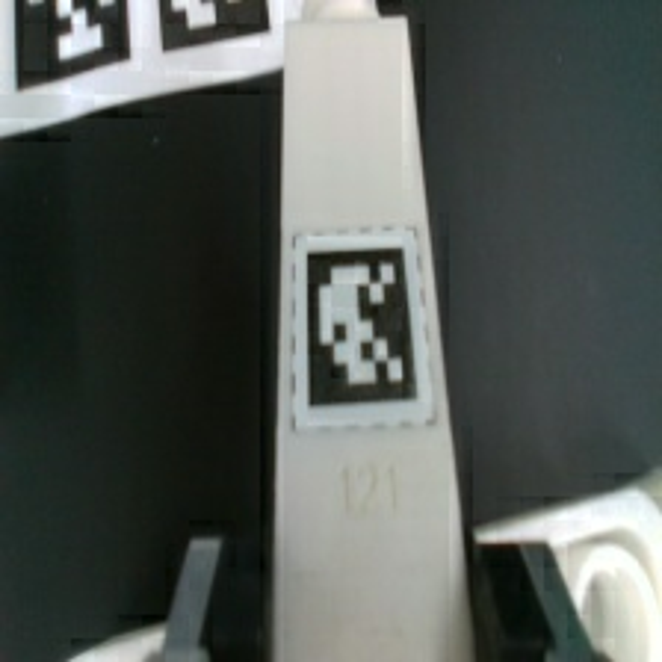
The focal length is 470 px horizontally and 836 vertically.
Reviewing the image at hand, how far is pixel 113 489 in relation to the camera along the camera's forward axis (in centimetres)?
18.3

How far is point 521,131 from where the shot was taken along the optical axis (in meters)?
0.221

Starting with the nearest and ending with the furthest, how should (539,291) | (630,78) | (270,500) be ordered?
(270,500)
(539,291)
(630,78)

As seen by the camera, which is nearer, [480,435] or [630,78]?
[480,435]

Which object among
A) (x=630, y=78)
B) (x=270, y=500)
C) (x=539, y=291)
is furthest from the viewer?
(x=630, y=78)

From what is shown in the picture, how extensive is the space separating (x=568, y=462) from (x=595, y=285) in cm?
4.9

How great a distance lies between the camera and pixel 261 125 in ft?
0.683

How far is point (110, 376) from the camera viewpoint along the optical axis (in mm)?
188

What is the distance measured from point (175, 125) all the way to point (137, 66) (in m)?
0.023

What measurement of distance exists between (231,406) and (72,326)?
0.218 ft

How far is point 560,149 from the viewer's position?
0.221m

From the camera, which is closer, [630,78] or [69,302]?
[69,302]

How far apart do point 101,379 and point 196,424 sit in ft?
0.127

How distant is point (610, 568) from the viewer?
0.565 feet

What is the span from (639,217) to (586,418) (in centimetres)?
6.4

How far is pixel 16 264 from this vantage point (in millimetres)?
190

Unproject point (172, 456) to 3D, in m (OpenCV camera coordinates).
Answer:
(-0.065, 0.029, 0.186)

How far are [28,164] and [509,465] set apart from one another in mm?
215

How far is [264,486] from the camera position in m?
0.188

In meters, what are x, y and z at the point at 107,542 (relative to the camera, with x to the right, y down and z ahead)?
(-0.087, 0.047, 0.180)

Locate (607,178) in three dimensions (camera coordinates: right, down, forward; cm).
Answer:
(12.8, -3.9, 22.2)

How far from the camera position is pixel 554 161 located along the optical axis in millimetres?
220
